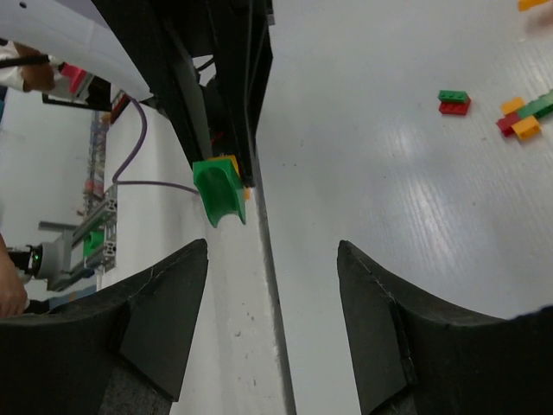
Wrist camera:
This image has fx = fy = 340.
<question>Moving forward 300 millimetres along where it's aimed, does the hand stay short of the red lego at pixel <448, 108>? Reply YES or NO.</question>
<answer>NO</answer>
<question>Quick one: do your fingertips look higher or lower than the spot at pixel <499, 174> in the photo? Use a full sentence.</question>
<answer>In the photo, the fingertips appear lower than the spot at pixel <499, 174>.</answer>
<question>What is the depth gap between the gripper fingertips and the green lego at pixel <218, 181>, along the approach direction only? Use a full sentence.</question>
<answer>Depth-wise, along the approach, the green lego at pixel <218, 181> lies in front of the fingers by 18 millimetres.</answer>
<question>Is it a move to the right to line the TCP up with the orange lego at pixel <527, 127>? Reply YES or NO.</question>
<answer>YES</answer>
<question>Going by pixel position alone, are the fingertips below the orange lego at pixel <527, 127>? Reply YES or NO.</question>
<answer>YES.</answer>
